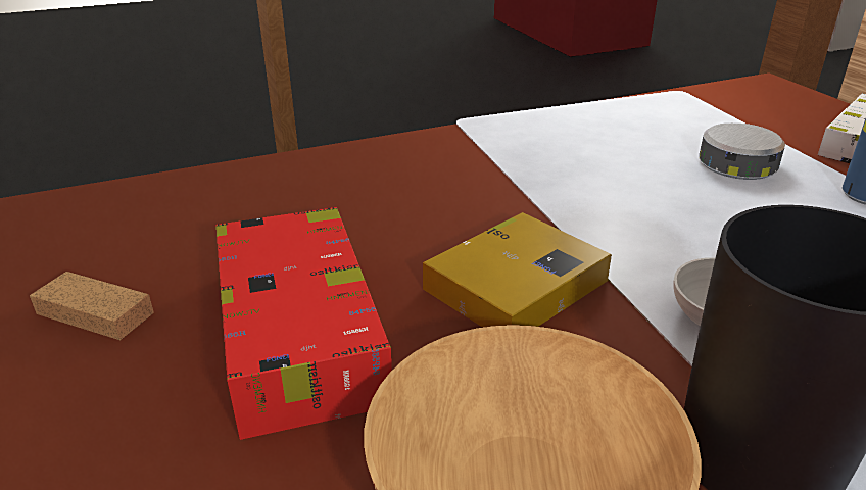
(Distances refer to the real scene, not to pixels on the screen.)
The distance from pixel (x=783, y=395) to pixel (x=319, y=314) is 28 cm.
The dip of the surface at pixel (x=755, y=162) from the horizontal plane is 90°.
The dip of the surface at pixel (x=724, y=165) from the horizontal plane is 90°.
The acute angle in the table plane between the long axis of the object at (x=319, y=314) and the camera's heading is 17°.
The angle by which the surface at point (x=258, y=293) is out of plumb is 90°.
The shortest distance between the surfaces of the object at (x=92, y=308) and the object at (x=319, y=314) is 6 cm.
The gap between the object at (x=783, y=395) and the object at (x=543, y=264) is 13 cm.
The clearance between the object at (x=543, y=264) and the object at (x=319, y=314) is 6 cm.
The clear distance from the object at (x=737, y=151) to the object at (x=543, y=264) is 26 cm.
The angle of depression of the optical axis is 32°.
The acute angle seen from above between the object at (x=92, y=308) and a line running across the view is 22°.
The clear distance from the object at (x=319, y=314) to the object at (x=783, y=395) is 18 cm.
